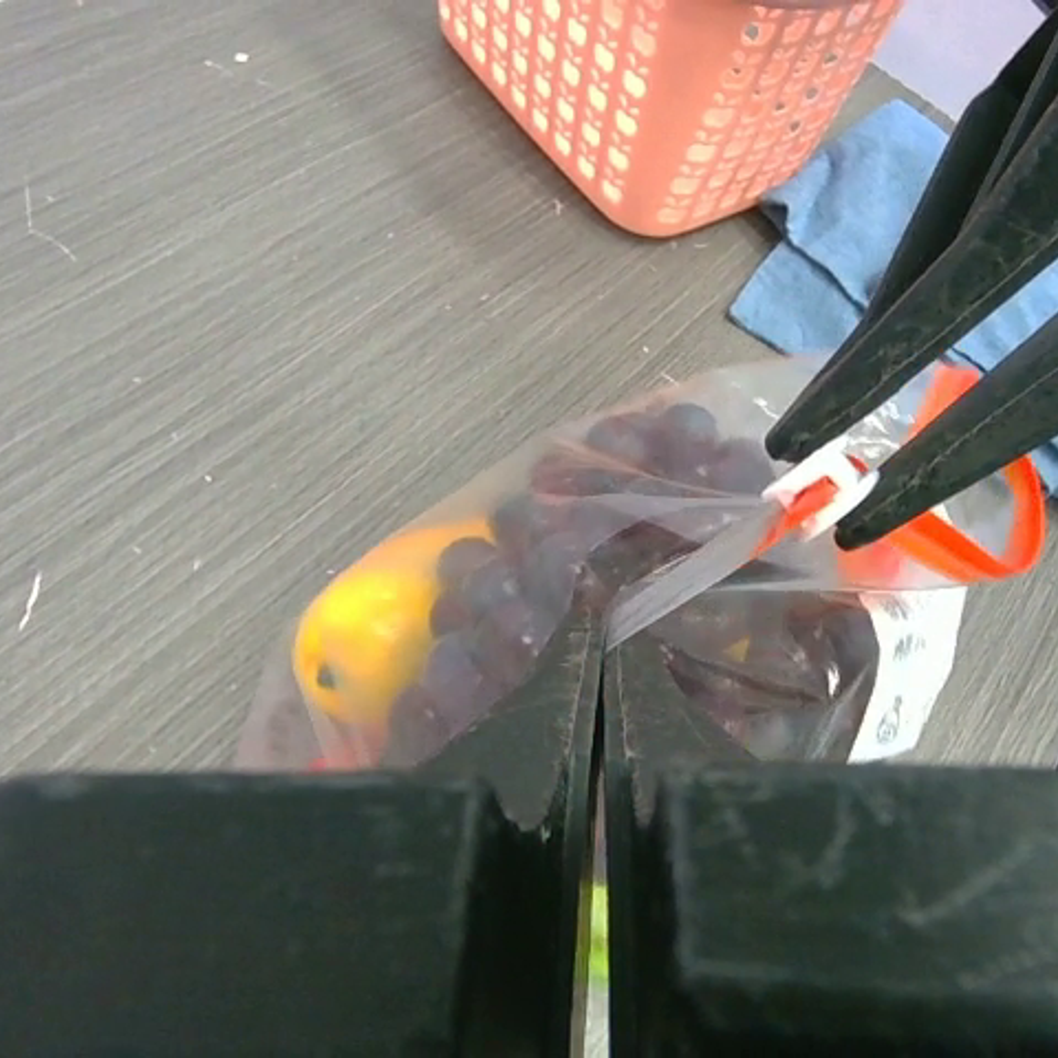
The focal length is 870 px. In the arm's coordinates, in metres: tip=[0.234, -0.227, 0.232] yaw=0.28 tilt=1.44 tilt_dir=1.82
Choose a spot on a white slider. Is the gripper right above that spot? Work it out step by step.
White slider: at (832, 463)
Going straight down, the gripper lands at: (486, 869)
Offset right in the picture: about 0.025 m
Offset up in the picture: about 0.007 m
Picture right, in the arm's axes = (cos(yaw), sin(yaw)) = (cos(0.28), sin(0.28)) = (0.961, 0.276)
Picture up, in the arm's axes = (-sin(yaw), cos(yaw)) = (-0.276, 0.961)
Move = offset right * picture right + offset up * picture up = 0.025 * (0.961, 0.276) + 0.007 * (-0.276, 0.961) = (0.022, 0.014) m
Target = tip + move = (0.234, -0.227) + (0.022, 0.014) = (0.256, -0.213) m
Distance to move = sqrt(0.022^2 + 0.014^2) = 0.026 m
Lined up (within 0.02 m)? 0.026 >= 0.02, so no
